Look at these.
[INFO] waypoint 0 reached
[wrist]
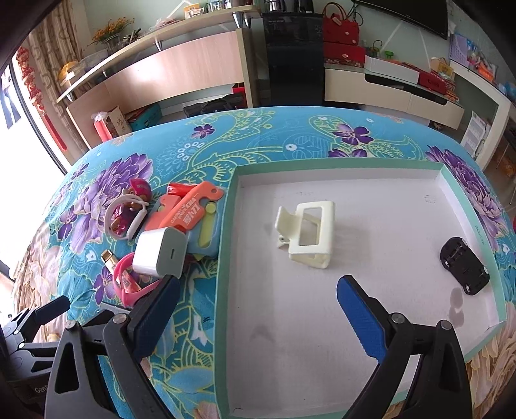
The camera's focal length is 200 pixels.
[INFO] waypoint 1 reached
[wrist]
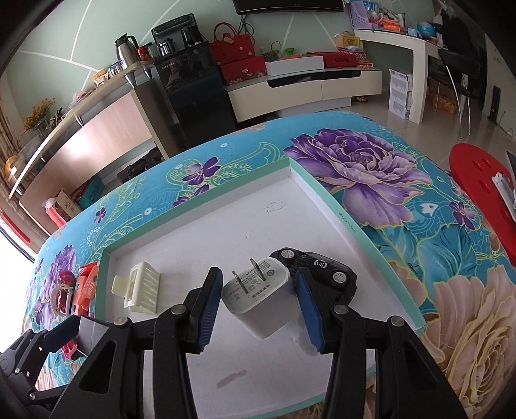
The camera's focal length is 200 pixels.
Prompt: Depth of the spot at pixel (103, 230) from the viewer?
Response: 0.289 meters

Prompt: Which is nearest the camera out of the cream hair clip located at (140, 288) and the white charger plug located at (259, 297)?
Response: The white charger plug

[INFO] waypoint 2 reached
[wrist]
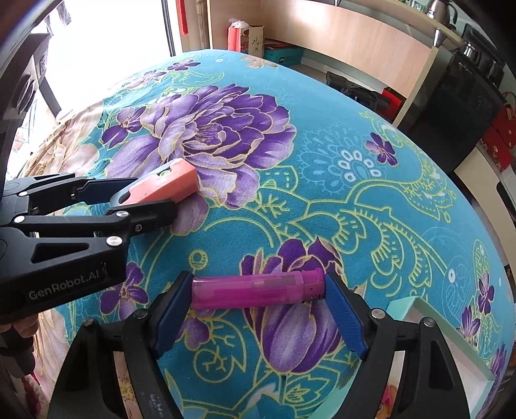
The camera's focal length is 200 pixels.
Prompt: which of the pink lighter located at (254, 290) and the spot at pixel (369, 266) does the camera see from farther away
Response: The spot at pixel (369, 266)

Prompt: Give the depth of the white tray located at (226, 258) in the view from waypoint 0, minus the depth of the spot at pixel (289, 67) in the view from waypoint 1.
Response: -0.853 meters

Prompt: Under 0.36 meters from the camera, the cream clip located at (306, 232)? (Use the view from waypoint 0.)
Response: Yes

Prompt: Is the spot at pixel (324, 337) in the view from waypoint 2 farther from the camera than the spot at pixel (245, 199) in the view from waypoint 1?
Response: No

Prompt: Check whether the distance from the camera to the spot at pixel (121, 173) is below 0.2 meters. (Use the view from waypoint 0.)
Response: No

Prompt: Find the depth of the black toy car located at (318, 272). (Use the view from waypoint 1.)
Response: 0.135 meters

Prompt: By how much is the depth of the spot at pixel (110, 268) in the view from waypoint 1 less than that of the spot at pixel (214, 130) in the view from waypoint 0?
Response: 0.083 meters

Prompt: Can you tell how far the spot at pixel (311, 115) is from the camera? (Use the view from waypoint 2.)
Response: 0.198 meters

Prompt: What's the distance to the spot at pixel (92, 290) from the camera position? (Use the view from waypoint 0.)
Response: 0.167 meters

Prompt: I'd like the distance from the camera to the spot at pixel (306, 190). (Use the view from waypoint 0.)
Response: 0.212 meters

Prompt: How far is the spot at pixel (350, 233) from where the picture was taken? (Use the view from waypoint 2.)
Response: 0.143 meters

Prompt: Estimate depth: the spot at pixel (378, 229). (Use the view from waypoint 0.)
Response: 0.172 meters

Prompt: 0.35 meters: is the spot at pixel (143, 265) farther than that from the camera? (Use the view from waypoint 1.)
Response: No

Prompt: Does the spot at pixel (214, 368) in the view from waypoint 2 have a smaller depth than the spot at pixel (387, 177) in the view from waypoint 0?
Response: Yes

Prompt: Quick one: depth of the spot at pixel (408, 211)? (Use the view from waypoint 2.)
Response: 0.149 meters

